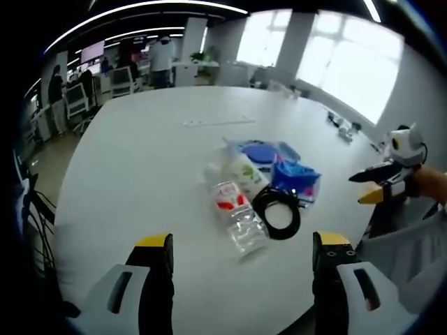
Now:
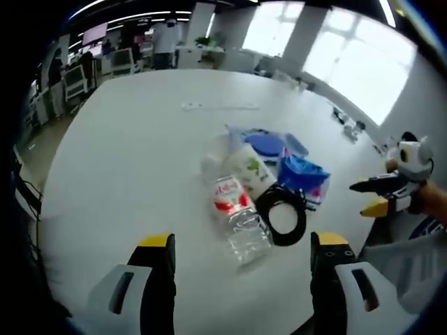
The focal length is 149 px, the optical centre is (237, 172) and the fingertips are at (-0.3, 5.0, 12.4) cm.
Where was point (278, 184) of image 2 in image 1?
[272, 187]
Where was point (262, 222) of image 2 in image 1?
[259, 219]
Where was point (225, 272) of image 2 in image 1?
[226, 263]
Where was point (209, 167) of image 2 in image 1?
[211, 175]
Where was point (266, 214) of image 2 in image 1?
[262, 212]
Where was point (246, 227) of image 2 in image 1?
[245, 222]
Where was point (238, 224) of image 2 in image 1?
[238, 220]
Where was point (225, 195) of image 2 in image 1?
[226, 195]
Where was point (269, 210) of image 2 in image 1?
[265, 209]
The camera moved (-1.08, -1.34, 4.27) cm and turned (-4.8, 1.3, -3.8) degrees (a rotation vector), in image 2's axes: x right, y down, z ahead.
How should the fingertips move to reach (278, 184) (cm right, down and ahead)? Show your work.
Match in image 1: (272, 187)
Lens distortion: small
With the camera's turn undone = (272, 187) rotated by (4.8, -1.3, 3.8) degrees = (268, 177)
Parallax in x = 268 - 278 = -10 px
Pixels from centre = 268 - 237 = 31 px
Depth = (focal length * move right - pixels from centre * move ahead) / parallax = (149 * (-1.08) - 31 * 4.27) / (-10) = (-160.92 - 132.37) / (-10) = -293.29 / (-10) = 29.3 cm
Right of the camera ~ 8.2 cm
Down from the camera ~ 2.5 cm
From the fingertips = (right, down, depth) - fingertips = (8.2, 2.5, 29.3) - (-0.3, 5.0, 12.4) = (8.5, -2.5, 16.9) cm
Between the fingers? no
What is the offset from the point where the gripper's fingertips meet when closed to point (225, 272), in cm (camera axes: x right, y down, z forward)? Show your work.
Match in image 1: (226, 263)
Lens distortion: too large to triangulate
Estimated depth ~ 17.1 cm
Right of the camera ~ -1.8 cm
Down from the camera ~ 13.9 cm
From the fingertips = (right, down, depth) - fingertips = (-1.8, 13.9, 17.1) - (-0.3, 5.0, 12.4) = (-1.5, 8.9, 4.7) cm
Between the fingers? no
